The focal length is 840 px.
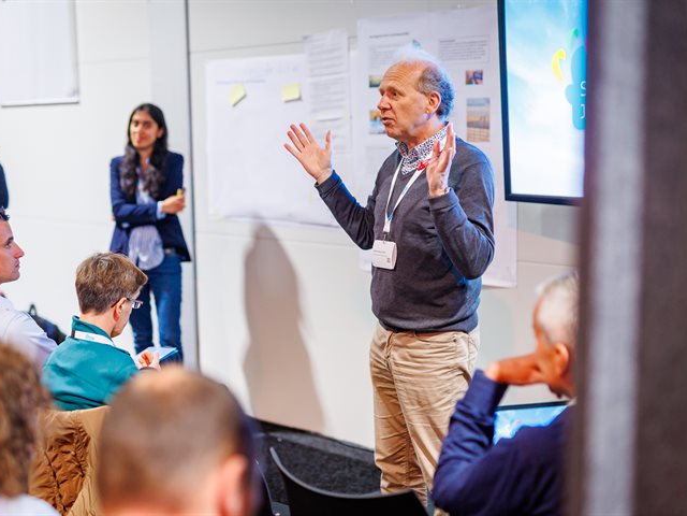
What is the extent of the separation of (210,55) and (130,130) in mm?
522

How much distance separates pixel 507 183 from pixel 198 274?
2.06 metres

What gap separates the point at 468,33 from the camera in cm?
300

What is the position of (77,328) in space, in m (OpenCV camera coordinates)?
(-0.65, 0.17, 2.06)

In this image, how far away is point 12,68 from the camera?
505 cm

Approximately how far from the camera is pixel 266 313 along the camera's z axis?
399 cm

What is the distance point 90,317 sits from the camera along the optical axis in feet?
7.04

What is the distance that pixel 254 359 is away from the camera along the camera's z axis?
4087mm

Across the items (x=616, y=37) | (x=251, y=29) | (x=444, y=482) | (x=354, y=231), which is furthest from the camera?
(x=251, y=29)

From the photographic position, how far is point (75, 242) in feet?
15.9

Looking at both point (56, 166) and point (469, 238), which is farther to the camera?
point (56, 166)

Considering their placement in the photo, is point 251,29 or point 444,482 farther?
point 251,29

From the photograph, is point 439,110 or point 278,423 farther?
point 278,423

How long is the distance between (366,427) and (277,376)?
0.55 m

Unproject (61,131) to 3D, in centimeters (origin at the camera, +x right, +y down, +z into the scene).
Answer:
(-162, -73, 482)

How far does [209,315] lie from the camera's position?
424 centimetres

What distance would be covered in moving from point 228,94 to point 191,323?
1181mm

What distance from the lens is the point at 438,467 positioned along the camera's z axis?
4.53ft

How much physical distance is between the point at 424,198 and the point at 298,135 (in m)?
0.52

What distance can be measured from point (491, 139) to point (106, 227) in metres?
2.48

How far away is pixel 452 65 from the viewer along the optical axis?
3.05 meters

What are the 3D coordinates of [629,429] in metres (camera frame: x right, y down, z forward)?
(0.21, 0.12, 0.61)

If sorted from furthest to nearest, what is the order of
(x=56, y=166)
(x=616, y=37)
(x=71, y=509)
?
(x=56, y=166) → (x=71, y=509) → (x=616, y=37)
